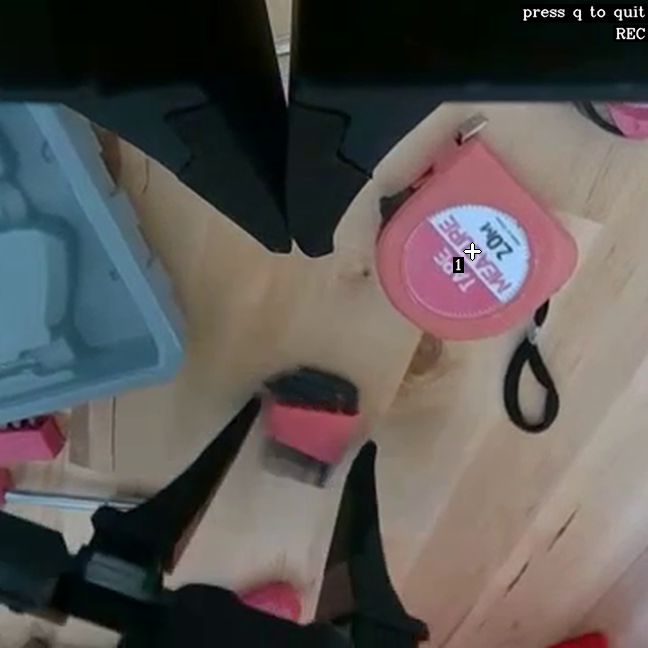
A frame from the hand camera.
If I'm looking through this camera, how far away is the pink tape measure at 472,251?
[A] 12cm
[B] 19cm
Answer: B
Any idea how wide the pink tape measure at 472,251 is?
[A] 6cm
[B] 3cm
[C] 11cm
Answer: A
